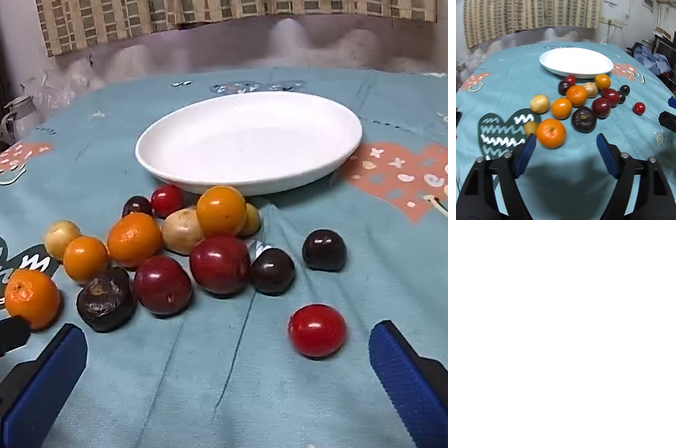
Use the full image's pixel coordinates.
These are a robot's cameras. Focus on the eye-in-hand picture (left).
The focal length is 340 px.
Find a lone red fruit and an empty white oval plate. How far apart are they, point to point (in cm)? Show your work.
Lone red fruit: pixel (317, 331), depth ~ 17.7 cm
Empty white oval plate: pixel (251, 142), depth ~ 40.0 cm
Difference across the image ~ 16.3 cm
Depth difference = 40.0 - 17.7 = 22.3 cm
Straight-line distance = sqrt(difference across the image**2 + depth difference**2) = sqrt(16.3**2 + 22.3**2) = 27.6 cm
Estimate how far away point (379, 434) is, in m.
0.138
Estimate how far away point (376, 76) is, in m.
0.562
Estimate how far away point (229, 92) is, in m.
0.539
